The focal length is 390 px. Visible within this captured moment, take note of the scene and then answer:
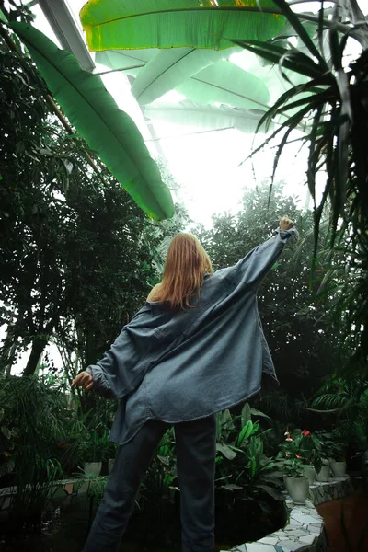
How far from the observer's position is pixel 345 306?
139 cm

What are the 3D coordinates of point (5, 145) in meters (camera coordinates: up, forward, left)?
(0.69, 2.08, 0.95)

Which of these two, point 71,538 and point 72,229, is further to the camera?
point 72,229

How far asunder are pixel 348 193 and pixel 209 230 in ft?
15.3

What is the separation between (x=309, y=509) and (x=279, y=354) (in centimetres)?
324

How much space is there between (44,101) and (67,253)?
1.42m

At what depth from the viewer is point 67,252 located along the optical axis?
11.4 feet

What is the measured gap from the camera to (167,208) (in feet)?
7.07

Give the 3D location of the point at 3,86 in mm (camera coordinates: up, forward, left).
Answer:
(941, 1957, 899)

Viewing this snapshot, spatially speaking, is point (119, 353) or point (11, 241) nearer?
point (119, 353)

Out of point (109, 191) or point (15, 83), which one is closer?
point (15, 83)

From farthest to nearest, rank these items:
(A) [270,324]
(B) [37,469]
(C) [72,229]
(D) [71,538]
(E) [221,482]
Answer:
(A) [270,324], (C) [72,229], (E) [221,482], (B) [37,469], (D) [71,538]

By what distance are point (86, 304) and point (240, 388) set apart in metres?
2.33

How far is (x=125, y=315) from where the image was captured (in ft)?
12.3

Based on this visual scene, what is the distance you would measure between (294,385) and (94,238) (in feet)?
11.4

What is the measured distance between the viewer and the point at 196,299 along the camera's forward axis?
1542mm

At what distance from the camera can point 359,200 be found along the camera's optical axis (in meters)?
1.15

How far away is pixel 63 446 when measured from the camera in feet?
9.37

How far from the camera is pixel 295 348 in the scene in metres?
5.34

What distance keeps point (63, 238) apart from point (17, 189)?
47.9 inches

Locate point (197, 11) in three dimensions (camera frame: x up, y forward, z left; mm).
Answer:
(1075, 1599, -54)

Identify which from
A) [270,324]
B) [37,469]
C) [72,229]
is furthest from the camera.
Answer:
[270,324]

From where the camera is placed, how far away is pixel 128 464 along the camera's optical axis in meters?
1.27
